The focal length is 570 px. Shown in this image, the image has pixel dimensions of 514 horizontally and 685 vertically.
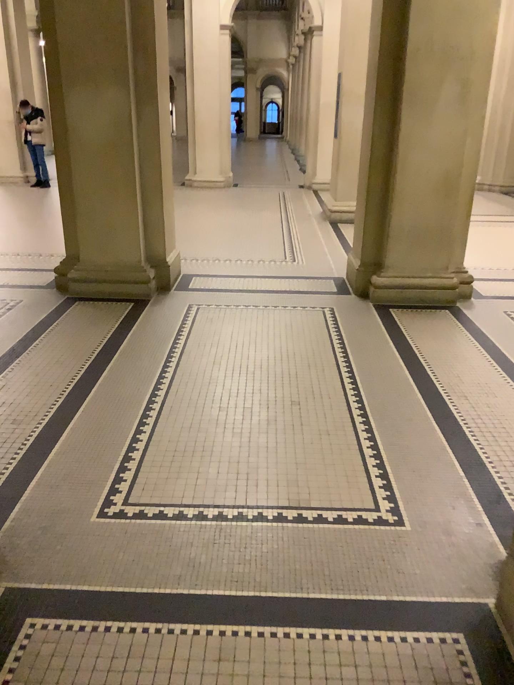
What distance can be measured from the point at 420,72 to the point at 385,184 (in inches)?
34.0

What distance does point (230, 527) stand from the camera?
220cm

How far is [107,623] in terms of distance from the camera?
176cm

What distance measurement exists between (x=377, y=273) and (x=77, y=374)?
2.71 meters

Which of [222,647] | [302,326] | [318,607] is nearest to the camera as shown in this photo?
[222,647]

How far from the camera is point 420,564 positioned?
6.63ft

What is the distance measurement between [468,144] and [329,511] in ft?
11.3

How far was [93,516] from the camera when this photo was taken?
2.23 metres

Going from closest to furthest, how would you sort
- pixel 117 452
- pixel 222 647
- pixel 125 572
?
pixel 222 647, pixel 125 572, pixel 117 452

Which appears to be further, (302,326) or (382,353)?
(302,326)

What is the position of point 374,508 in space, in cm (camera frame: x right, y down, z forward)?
(48, 70, 230)

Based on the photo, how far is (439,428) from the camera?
2.90 meters

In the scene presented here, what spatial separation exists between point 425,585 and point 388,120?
12.1ft

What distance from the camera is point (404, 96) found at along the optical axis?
4449mm

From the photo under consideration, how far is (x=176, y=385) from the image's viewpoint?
3.34 m

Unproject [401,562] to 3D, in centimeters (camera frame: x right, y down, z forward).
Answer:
(52, 81, 203)

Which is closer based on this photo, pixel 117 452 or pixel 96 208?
pixel 117 452

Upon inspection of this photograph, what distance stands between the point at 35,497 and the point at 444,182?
3843 millimetres

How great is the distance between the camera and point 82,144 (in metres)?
4.57

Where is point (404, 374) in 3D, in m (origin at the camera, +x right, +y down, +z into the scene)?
(0.92, 0.25, 3.52)

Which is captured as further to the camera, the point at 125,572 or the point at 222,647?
the point at 125,572

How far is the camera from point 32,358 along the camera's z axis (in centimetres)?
366

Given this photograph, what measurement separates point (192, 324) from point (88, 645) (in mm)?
2801
